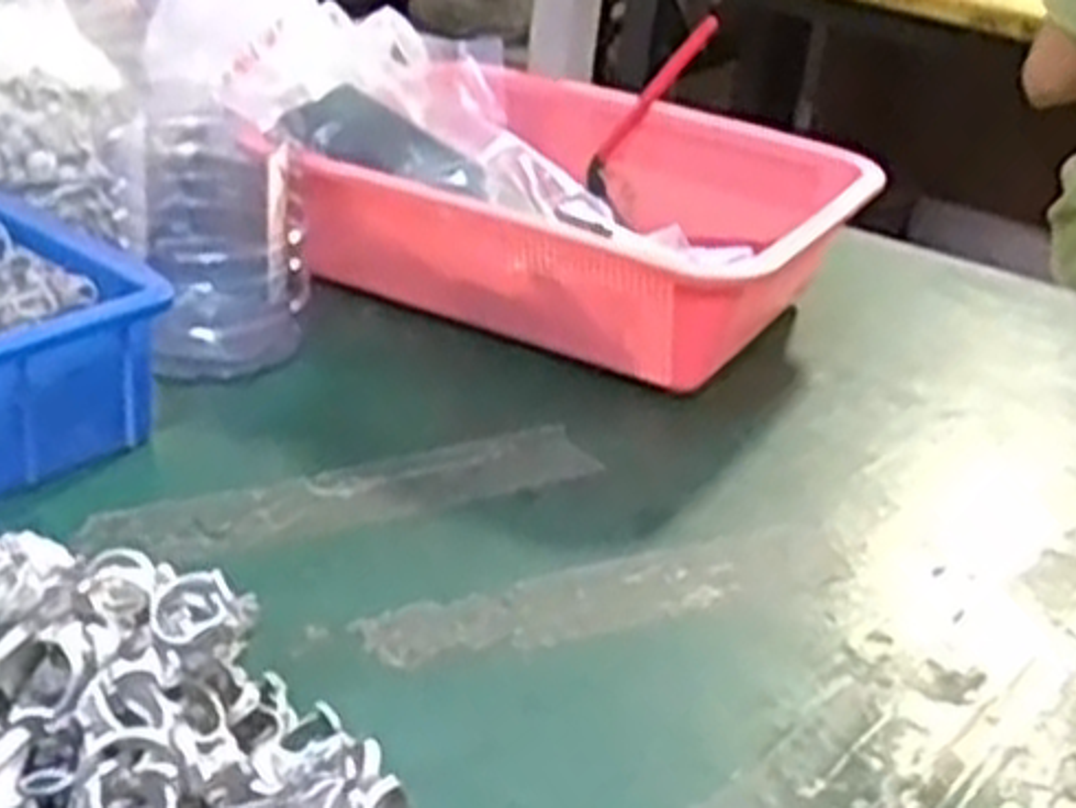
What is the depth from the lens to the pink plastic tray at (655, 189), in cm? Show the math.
Edge pixels: (303, 155), (803, 291)
Real span parallel to the image plane ≈ 28.0 cm
Span in the image = sqrt((803 - 303)^2 + (291 - 155)^2) = 518 px
Focal length ≈ 1500 px
Distance = focal length * real span / span in the image = 1500 * 28.0 / 518 = 81.1 cm
